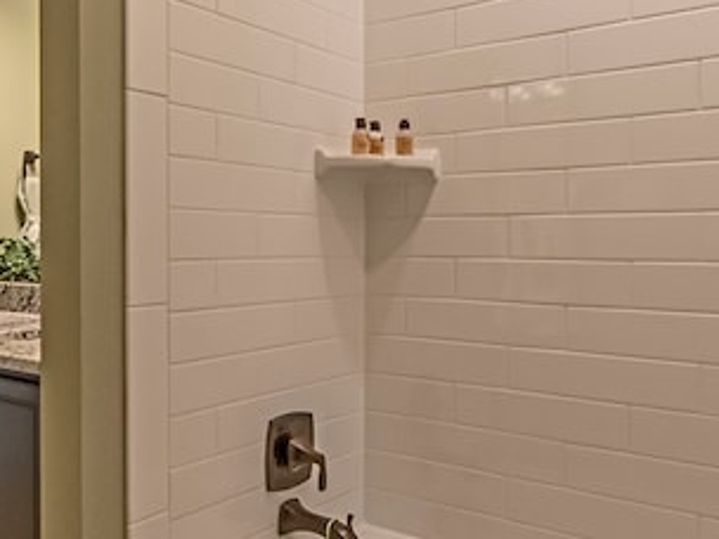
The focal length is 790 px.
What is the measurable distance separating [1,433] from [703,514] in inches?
55.8

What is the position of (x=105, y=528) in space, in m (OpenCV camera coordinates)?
(-0.41, 0.41, 1.24)

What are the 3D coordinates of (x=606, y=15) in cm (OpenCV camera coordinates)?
(45, -48, 152)

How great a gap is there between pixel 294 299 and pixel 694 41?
0.86 m

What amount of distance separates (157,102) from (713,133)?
0.96 metres

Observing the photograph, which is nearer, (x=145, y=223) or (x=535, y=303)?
(x=145, y=223)

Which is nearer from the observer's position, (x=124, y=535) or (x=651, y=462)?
(x=124, y=535)

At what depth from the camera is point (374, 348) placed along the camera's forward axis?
71.5 inches

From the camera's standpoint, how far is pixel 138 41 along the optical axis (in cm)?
122

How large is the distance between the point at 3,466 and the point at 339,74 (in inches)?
45.0

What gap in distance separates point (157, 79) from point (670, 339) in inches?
39.9

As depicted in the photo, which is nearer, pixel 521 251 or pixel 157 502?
pixel 157 502

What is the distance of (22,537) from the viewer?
165cm

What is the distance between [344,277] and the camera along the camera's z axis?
176 cm

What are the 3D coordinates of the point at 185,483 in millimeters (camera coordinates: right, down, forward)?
(-299, 364, 1332)

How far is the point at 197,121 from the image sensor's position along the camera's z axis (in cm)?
134

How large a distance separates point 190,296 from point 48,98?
0.41 meters

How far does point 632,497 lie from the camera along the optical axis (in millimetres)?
1542

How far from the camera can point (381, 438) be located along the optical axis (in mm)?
1820

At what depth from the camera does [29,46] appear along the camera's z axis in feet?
8.53

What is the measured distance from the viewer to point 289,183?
1577mm
